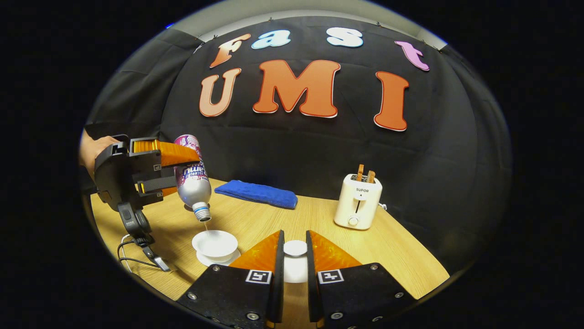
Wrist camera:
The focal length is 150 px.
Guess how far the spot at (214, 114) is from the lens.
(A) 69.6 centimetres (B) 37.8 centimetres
A
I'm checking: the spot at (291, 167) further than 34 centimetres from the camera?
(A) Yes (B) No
A
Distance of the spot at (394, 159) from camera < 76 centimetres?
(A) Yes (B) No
A
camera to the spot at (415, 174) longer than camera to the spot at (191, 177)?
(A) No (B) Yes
B
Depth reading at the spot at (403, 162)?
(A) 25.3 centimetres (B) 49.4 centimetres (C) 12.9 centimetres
B
